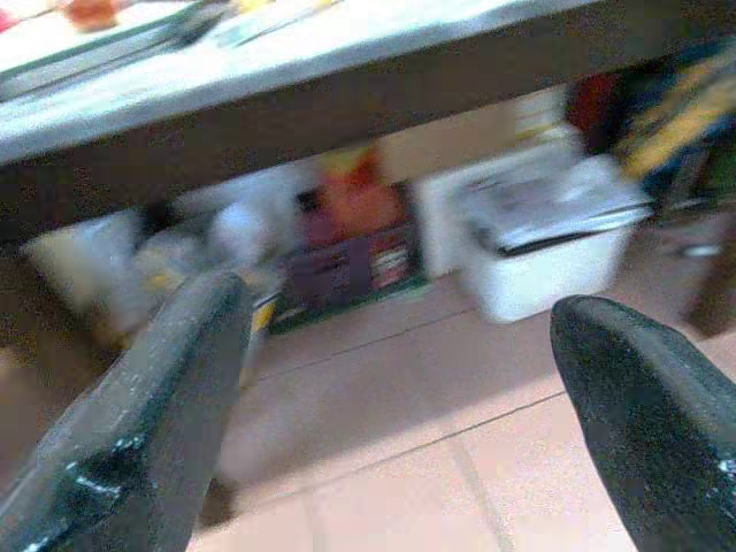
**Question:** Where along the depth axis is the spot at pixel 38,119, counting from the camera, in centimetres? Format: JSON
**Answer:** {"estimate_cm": 36.9}

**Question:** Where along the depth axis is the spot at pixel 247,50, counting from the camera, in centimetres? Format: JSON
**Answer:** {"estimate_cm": 40.2}

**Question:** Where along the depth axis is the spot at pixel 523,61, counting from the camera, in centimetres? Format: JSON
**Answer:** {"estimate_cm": 43.9}

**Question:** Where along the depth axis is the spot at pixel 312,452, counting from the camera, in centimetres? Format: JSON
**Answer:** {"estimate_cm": 89.2}

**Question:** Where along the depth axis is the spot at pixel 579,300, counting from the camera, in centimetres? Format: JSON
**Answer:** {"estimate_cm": 9.6}

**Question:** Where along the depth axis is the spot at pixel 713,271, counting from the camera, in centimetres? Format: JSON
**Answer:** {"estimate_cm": 86.8}

